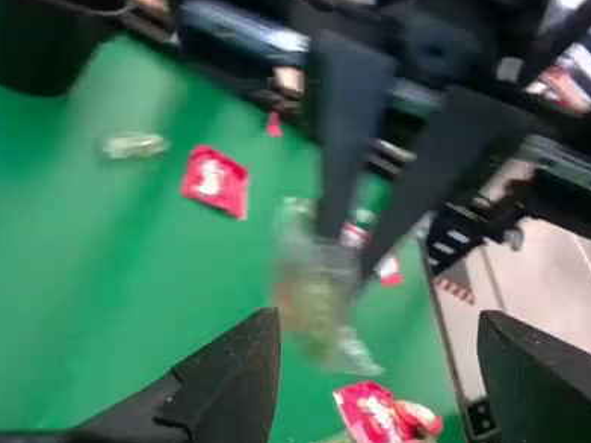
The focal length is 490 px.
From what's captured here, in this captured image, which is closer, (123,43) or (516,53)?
(516,53)

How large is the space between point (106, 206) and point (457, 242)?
68.3cm

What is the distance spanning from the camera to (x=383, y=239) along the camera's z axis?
0.472 ft

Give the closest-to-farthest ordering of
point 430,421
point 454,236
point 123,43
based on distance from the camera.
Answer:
point 430,421, point 123,43, point 454,236

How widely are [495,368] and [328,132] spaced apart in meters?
0.09

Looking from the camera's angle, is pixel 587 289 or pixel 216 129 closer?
pixel 216 129

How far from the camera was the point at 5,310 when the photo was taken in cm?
35.7

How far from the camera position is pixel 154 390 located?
6.9 centimetres

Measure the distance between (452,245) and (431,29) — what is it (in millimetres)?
849

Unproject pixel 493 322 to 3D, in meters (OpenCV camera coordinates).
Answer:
(0.040, 0.020, 0.094)

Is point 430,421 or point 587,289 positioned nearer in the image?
point 430,421

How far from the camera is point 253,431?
0.273 feet

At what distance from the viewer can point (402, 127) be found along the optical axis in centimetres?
17.4

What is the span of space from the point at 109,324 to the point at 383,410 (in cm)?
27.2

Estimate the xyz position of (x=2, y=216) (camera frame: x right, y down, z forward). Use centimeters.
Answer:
(-22.7, -0.3, 40.0)

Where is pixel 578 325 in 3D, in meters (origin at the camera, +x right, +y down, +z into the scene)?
(1.880, 0.691, 3.068)

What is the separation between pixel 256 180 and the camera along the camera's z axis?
61.7 cm

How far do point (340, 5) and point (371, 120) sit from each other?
0.124 ft

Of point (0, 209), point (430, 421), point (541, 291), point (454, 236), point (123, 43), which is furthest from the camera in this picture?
point (541, 291)

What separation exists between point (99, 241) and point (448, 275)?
2280 mm

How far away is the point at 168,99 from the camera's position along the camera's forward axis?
612mm

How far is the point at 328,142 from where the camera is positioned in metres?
0.15

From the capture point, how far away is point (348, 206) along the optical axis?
0.476 ft
